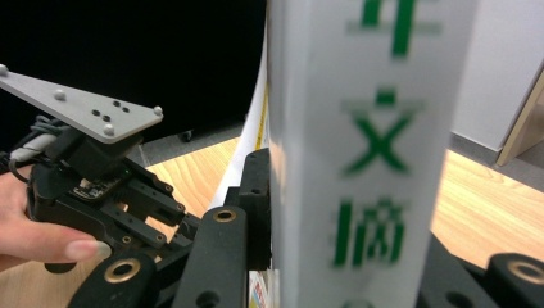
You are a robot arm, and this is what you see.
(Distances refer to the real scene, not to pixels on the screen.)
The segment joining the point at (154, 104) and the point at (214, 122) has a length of 1.1 ft.
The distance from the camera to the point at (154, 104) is 4.2 ft.
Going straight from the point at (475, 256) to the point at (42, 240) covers 1.2 ft.
